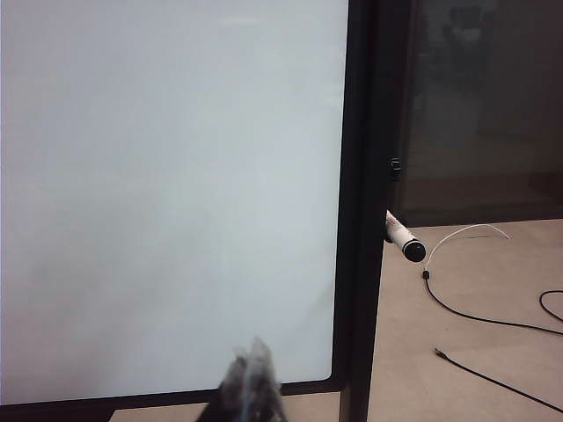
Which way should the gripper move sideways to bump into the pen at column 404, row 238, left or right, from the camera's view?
right
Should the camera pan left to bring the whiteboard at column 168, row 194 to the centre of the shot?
yes
